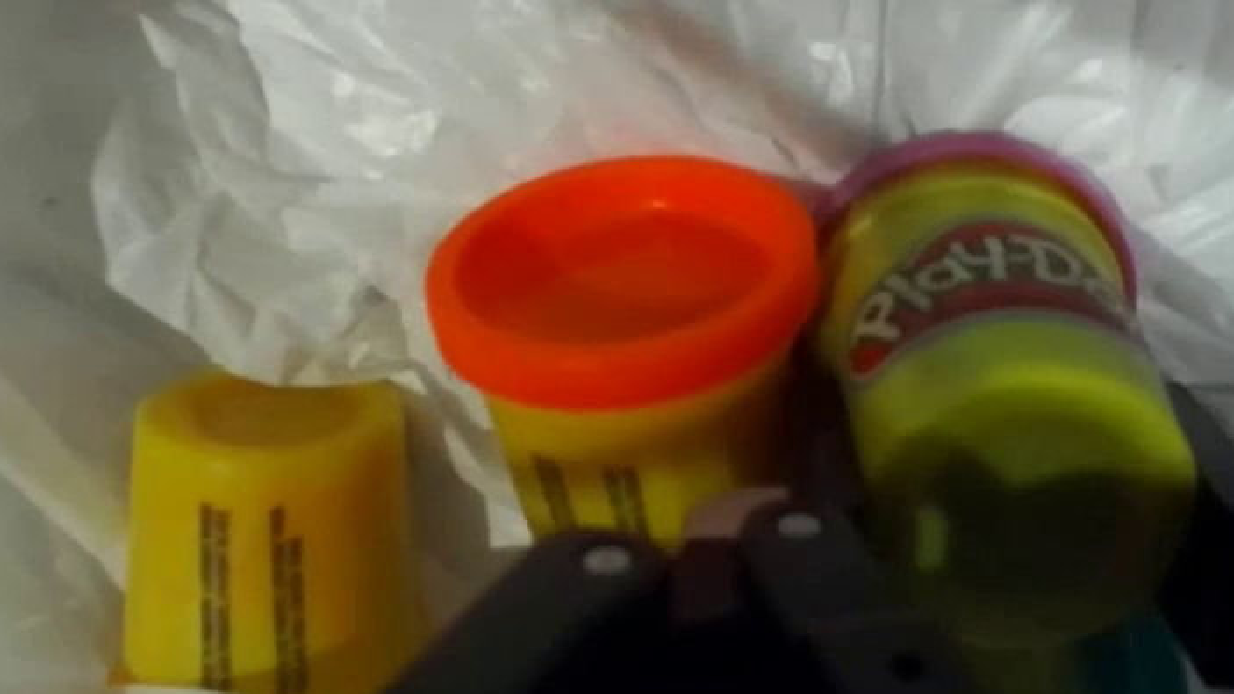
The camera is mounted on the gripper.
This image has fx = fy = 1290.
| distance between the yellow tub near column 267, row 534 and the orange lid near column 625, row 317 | 6.2 centimeters. |
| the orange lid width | 4.9 centimeters. |
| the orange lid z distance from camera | 16.3 centimeters. |
